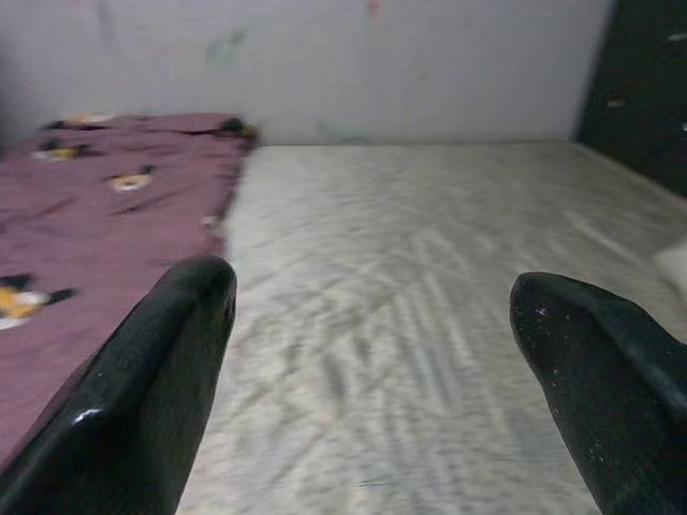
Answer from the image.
Seen from the camera, of the point at (390, 329) and the point at (362, 412) the further one is the point at (390, 329).
Comparing the point at (127, 382) and the point at (158, 240), the more distant object is the point at (158, 240).
The estimated depth of the point at (327, 409) from the camera is 0.514 meters.
Relative to the camera, the point at (389, 340) sits at a depth of 0.614 meters.
The depth at the point at (540, 210) is 0.985 meters.
